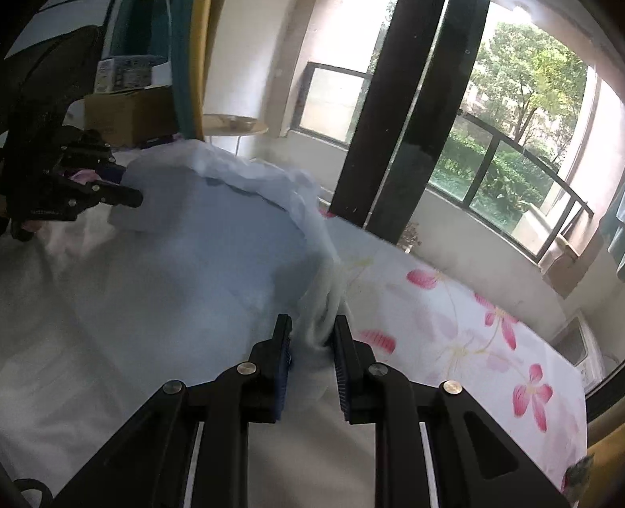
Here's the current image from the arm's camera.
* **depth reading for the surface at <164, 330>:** 0.149 m.
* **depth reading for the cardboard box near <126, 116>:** 0.331 m.
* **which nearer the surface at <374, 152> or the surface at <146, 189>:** The surface at <146, 189>.
